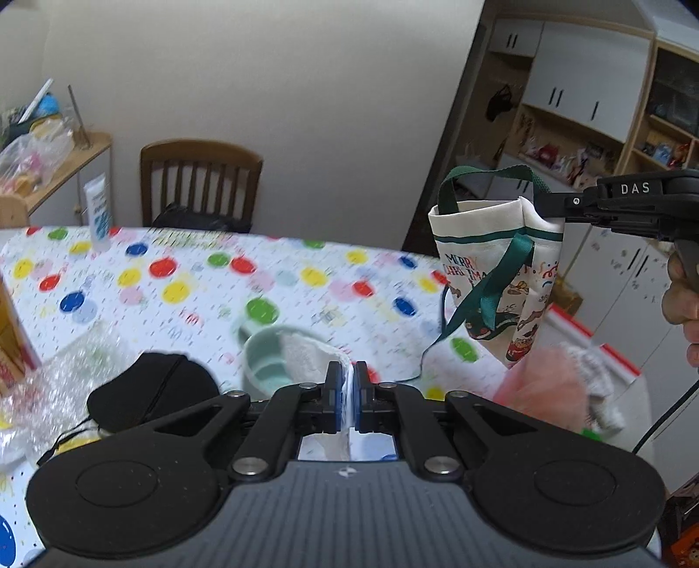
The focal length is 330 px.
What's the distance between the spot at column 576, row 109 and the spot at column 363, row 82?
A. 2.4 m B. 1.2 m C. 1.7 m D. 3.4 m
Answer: C
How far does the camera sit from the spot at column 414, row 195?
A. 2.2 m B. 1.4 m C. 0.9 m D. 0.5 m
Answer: B
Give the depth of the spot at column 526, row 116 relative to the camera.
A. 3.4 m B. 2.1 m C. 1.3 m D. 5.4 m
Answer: B
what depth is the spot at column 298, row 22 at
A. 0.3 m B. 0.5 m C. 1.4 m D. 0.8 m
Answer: D
